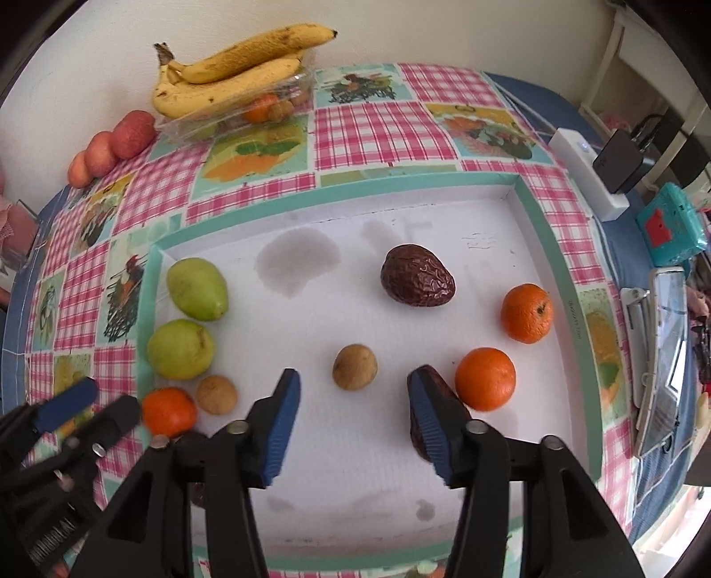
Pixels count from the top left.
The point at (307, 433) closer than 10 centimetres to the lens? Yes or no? No
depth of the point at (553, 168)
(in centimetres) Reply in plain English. The point at (553, 168) appears at a camera distance of 20 centimetres.
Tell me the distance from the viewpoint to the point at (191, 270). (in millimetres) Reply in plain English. Measured from the camera, the point at (191, 270) is 150 millimetres away.
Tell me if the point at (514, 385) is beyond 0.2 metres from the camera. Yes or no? No
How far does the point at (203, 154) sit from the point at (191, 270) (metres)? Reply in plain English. The point at (191, 270) and the point at (203, 154) sit about 0.18 metres from each other.
